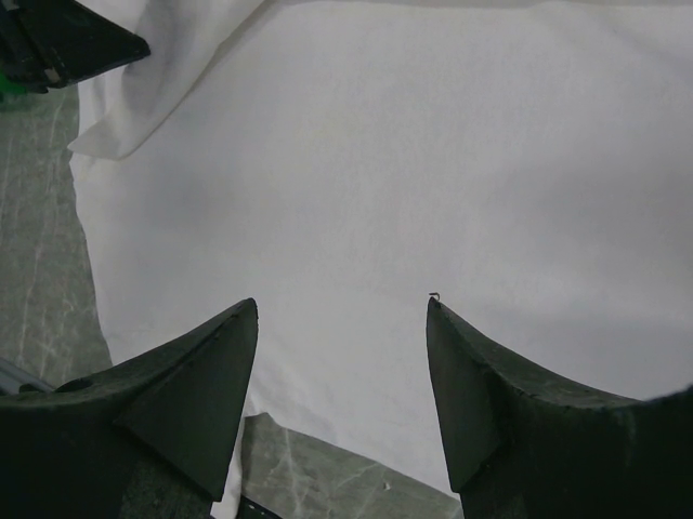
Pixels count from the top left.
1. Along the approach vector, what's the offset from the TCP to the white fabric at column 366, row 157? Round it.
About 6 in along the axis.
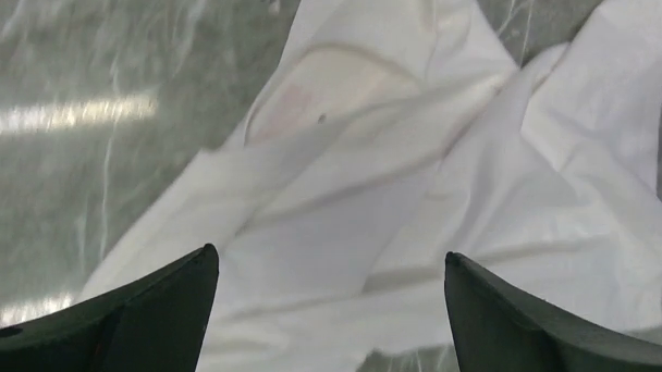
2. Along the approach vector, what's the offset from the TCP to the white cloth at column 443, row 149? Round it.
About 7 in along the axis.
